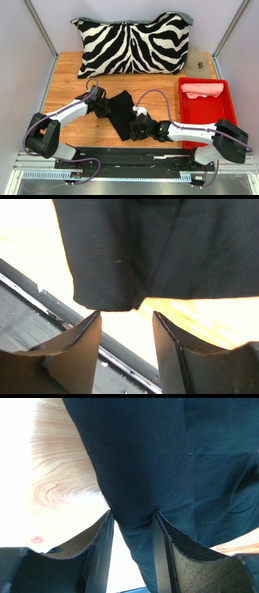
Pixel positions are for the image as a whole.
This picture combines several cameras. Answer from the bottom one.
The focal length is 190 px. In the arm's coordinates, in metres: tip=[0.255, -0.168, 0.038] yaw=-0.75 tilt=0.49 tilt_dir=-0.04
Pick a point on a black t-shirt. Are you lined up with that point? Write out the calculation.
Black t-shirt: pixel (150, 451)
Spot straight below the gripper: (131, 512)
Offset right in the image ≈ 0.014 m
Offset up in the image ≈ 0.050 m
Image right, in the arm's axes = (cos(yaw), sin(yaw)) = (cos(-0.75), sin(-0.75)) = (0.732, -0.682)
Image up, in the arm's axes = (-sin(yaw), cos(yaw)) = (0.682, 0.732)
Move = offset right · image right + offset up · image up = 0.014 · (0.732, -0.682) + 0.050 · (0.682, 0.732) = (0.044, 0.027) m
Goal = tip + move = (0.255, -0.168) + (0.044, 0.027) = (0.299, -0.141) m
Distance to move = √(0.044² + 0.027²) = 0.052 m
Lined up (within 0.02 m)? 0.052 ≥ 0.02, so no
